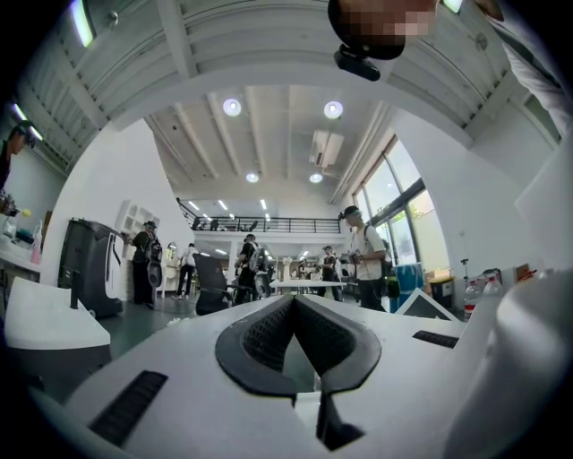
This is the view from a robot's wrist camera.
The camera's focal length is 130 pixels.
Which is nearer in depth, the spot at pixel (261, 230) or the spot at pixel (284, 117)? The spot at pixel (284, 117)
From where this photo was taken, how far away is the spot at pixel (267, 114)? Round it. Approx. 3.8 metres
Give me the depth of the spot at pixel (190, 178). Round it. Approx. 5.9 metres
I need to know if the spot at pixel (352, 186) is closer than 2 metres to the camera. No
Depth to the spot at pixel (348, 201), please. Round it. Approx. 5.8 metres
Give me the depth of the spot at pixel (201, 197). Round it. Approx. 6.1 metres
